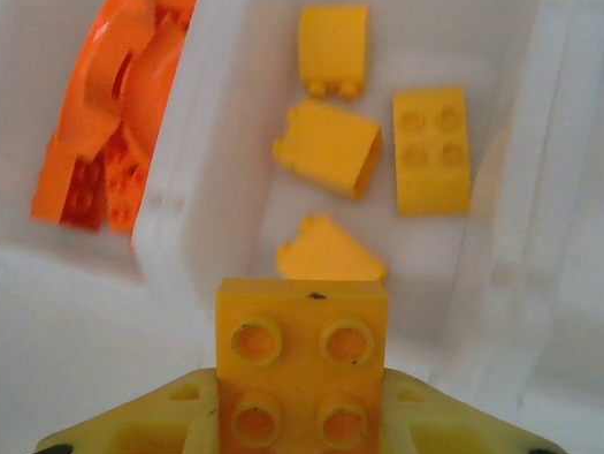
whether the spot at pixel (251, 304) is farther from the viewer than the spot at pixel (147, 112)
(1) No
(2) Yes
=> 1
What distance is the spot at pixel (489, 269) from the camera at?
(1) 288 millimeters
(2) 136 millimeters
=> 2
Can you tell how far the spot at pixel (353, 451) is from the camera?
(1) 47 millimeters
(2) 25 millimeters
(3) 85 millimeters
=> 3
